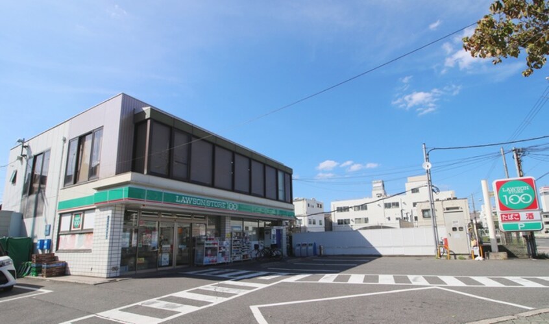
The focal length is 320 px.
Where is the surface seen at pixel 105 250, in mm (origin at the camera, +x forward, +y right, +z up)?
(13039, -6979, -3643)

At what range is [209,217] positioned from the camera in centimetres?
1884

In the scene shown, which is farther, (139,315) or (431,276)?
(431,276)

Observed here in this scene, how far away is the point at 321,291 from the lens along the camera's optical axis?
9406 mm

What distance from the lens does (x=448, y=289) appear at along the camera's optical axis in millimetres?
9117

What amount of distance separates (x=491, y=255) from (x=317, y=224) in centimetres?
5303

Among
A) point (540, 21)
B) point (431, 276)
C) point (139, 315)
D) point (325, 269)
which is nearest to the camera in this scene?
point (540, 21)

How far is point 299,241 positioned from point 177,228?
562 inches

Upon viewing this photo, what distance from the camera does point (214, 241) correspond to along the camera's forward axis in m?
17.9

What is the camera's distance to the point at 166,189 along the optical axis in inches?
575

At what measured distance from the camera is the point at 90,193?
1467 cm

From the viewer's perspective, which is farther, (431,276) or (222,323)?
(431,276)

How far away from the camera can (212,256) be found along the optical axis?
17609 millimetres

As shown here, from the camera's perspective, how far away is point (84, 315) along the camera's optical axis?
24.0 feet

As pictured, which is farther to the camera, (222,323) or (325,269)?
(325,269)

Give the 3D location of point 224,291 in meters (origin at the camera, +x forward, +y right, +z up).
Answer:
(9.88, -1.57, -4.04)

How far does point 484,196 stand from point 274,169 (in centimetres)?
1437

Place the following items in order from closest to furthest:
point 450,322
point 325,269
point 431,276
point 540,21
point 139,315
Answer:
point 540,21 < point 450,322 < point 139,315 < point 431,276 < point 325,269

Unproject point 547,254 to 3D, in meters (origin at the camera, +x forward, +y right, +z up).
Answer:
(18.19, 15.71, -5.31)

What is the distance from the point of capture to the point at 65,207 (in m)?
15.8

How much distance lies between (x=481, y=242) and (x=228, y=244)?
18.3m

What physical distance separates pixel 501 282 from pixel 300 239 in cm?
1914

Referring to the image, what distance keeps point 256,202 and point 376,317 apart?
15.2 meters
